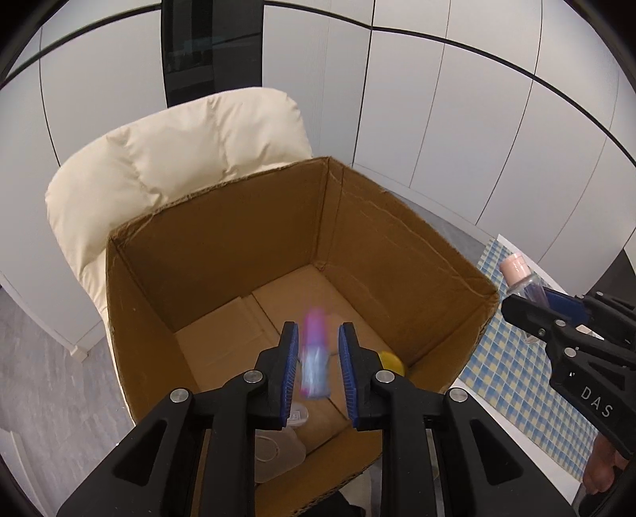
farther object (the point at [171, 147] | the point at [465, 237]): the point at [465, 237]
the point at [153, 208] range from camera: 33.5 cm
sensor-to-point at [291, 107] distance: 40.6 cm
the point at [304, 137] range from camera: 43.9 cm
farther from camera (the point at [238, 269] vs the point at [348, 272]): the point at [348, 272]
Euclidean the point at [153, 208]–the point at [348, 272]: 34.9 cm
